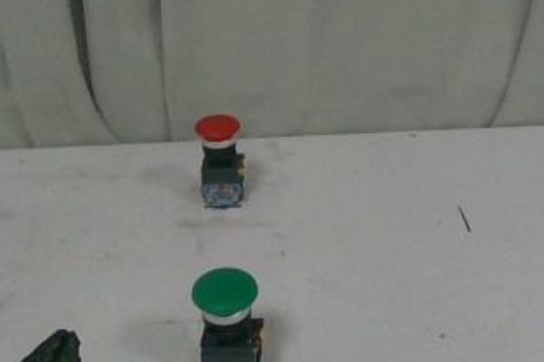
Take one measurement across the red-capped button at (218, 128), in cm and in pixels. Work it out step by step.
Actual size ≈ 3.8 cm
Edges: (194, 128), (239, 128)
Size in the image = 239 − 194 = 45 px
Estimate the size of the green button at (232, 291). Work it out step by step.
Actual size ≈ 3.7 cm
Edges: (193, 291), (257, 291)
Size in the image = 257 − 193 = 64 px
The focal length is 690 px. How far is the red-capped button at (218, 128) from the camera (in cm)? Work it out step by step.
Depth = focal length × actual size / size in the image = 690 × 3.8 / 45 = 58.3 cm
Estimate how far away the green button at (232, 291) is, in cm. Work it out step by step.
Depth = focal length × actual size / size in the image = 690 × 3.7 / 64 = 39.9 cm
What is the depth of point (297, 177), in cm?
64.8
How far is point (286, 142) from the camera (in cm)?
70.5
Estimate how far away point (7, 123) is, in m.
0.692
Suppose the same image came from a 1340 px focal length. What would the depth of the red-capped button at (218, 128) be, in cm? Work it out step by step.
Depth = focal length × actual size / size in the image = 1340 × 3.8 / 45 = 113.2 cm
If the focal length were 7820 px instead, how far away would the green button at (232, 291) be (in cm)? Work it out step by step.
Depth = focal length × actual size / size in the image = 7820 × 3.7 / 64 = 452.1 cm
